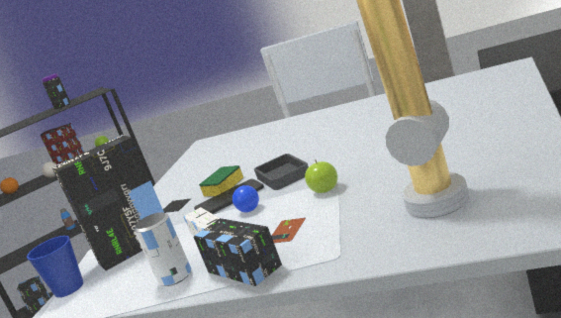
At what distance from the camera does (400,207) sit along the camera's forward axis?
115.5 centimetres

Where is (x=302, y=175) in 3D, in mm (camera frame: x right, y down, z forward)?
(49, 38, 1440)

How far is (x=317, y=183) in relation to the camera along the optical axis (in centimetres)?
129.1

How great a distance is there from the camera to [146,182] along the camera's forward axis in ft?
4.397

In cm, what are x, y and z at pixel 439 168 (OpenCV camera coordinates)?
(26.7, 1.7, 107.2)

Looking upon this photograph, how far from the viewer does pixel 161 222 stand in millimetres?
1130

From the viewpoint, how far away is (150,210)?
1352 millimetres

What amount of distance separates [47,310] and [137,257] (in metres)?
0.199

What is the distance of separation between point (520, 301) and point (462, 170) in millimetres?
971

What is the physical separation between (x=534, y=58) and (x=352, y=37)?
2.660 ft

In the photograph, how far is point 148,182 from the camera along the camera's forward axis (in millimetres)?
1342

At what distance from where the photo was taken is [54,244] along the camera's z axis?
130.8 cm

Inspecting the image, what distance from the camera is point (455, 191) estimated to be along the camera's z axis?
1.067m

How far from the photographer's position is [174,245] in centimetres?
114.9

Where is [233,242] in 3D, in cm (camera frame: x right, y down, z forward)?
(-7.7, 13.7, 105.8)

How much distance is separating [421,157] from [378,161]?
34.1 centimetres

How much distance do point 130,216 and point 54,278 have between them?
0.621 feet
